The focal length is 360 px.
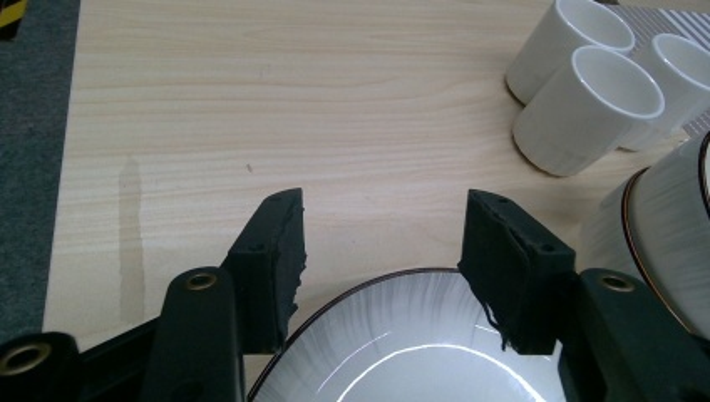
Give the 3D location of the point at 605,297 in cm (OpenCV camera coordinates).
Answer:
(4.5, 1.7, 6.5)

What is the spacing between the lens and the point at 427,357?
164mm

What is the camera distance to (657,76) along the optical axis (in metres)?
0.25

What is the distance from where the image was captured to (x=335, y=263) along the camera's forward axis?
7.52 inches

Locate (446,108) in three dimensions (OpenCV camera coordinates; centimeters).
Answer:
(6.9, -7.1, 27.4)

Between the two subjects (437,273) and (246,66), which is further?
(246,66)

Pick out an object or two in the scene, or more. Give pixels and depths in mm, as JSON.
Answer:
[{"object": "large plate", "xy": [394, 352], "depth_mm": 160}]

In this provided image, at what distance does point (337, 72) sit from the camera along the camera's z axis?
26.6 cm

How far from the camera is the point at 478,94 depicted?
0.29m

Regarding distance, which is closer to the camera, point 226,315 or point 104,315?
point 226,315

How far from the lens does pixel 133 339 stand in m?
0.07

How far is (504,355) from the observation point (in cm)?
16.8

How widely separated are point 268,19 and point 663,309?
0.29m

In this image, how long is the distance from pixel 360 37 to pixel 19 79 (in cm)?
105.8

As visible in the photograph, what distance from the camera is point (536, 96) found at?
252mm

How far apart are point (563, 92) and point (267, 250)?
8.71 inches

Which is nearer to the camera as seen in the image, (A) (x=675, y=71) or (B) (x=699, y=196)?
(B) (x=699, y=196)
